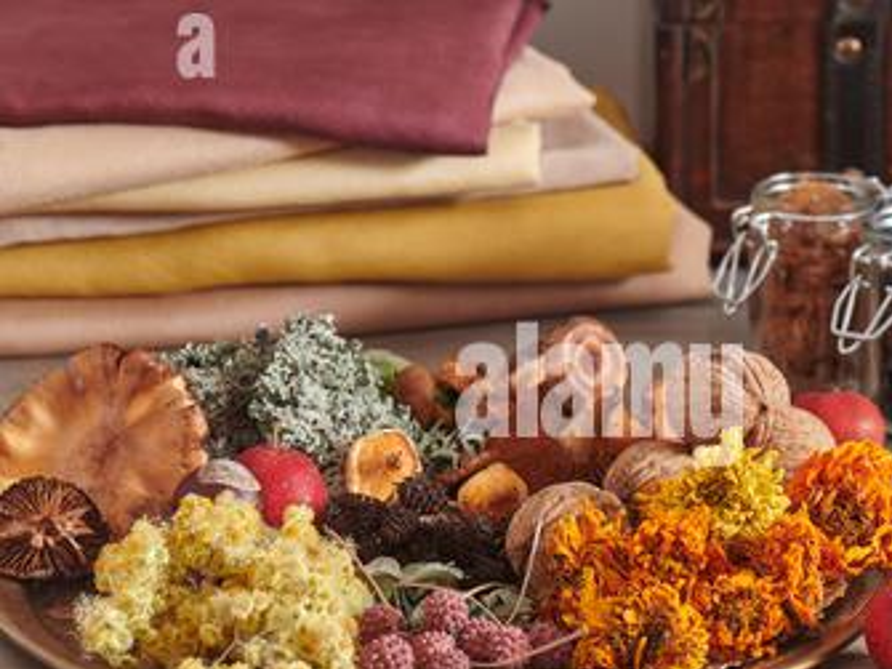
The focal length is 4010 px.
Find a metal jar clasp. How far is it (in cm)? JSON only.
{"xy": [864, 283], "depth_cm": 138.0}
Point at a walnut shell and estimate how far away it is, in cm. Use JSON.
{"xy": [720, 395], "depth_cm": 126.9}
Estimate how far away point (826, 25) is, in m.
1.542
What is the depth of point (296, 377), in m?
1.296
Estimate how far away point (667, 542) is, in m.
1.169
